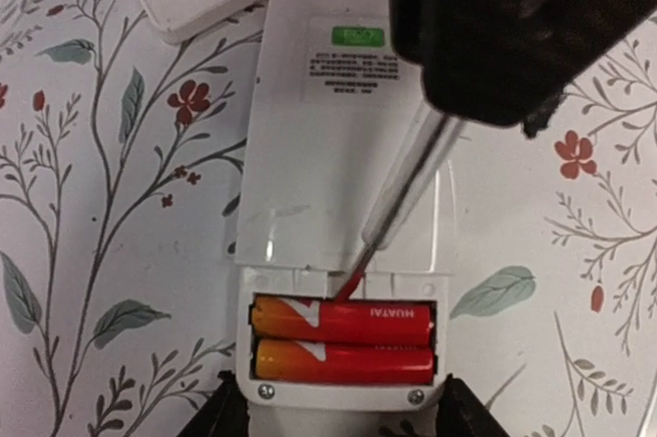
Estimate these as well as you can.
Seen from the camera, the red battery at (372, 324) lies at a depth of 9.0 cm.
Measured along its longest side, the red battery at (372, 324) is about 4.3 cm.
